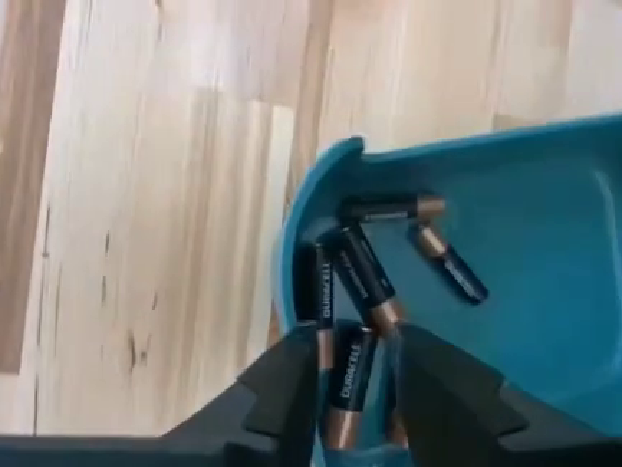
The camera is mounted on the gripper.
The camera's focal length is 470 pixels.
Which horizontal side of the robot's hand does the blue bin seen at column 605, row 206 occupy in the photo? right
Are my jaws positioned on the left of the small dark battery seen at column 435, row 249? True or false? true
With a forward move of 21 cm, do the fingertips end up short of where they'd be level with the small dark battery? True or false? false
Say the robot moves its gripper 20 cm forward in the direction it's pointing. Would the fingertips end up past where they'd be level with the blue bin seen at column 605, row 206? True or false? true
